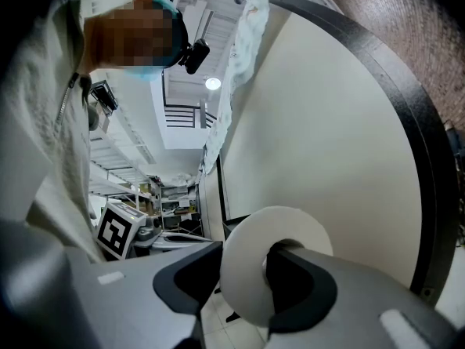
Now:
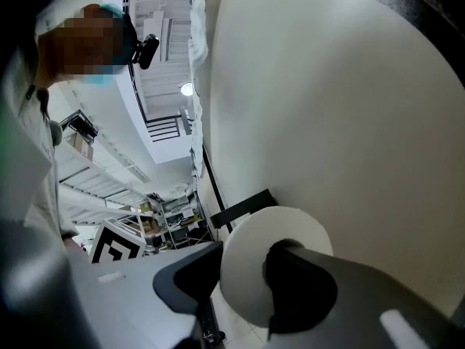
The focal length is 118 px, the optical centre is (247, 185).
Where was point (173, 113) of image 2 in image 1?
[193, 103]
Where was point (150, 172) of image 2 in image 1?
[157, 154]
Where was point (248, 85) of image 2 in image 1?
[287, 134]
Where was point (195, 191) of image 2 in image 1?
[196, 184]
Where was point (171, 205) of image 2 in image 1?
[169, 191]
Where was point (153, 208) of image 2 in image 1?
[151, 190]
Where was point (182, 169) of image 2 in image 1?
[188, 159]
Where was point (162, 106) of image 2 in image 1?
[183, 93]
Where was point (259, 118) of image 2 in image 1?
[289, 165]
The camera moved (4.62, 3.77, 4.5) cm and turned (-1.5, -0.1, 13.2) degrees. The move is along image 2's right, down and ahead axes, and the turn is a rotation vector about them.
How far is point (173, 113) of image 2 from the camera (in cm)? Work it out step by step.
Same point in image 1: (193, 103)
Lens distortion: too large to triangulate
Depth by eye ≈ 299.4 cm
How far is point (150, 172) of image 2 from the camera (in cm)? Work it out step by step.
Same point in image 1: (157, 154)
Lens distortion: too large to triangulate
Depth by eye ≈ 244.5 cm
